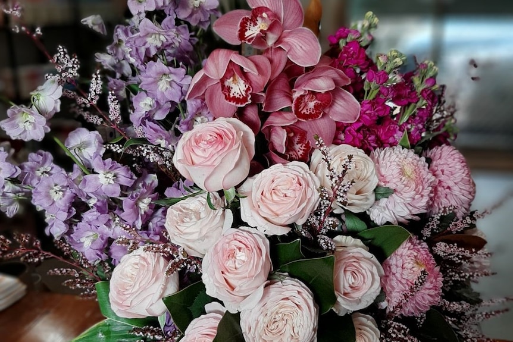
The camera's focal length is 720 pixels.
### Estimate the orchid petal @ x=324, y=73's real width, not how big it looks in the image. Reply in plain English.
Edge to edge, the orchid petal @ x=324, y=73 spans 2.3 centimetres.

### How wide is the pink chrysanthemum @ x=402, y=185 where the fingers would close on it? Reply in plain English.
The pink chrysanthemum @ x=402, y=185 is approximately 6.7 centimetres in width.

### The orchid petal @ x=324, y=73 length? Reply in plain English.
The longest measurement of the orchid petal @ x=324, y=73 is around 4.9 centimetres.

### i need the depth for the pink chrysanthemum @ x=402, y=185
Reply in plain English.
Relative to the camera, the pink chrysanthemum @ x=402, y=185 sits at a depth of 63.5 centimetres.

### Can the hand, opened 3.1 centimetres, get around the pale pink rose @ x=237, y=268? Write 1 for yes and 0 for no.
0

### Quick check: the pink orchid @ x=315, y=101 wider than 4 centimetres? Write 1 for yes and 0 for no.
1

